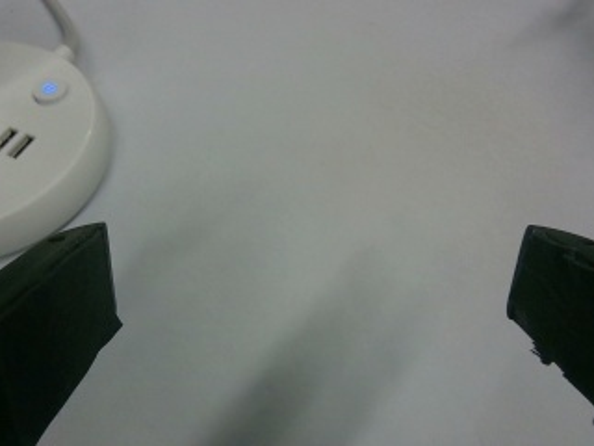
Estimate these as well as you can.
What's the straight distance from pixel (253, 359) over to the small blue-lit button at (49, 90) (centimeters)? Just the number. 15.9
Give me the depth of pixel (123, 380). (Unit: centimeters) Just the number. 15.6
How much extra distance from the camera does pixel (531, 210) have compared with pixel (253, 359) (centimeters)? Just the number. 6.1
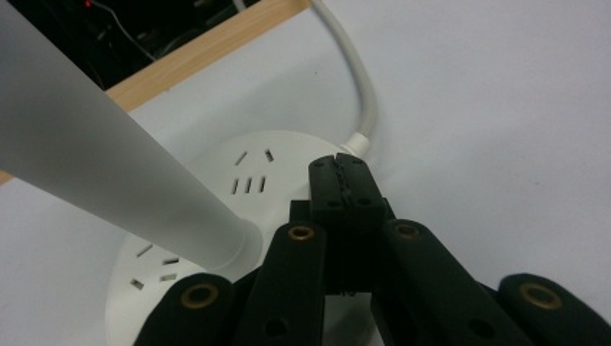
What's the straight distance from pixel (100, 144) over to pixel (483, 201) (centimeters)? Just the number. 13.4
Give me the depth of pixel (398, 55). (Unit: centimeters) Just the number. 19.0
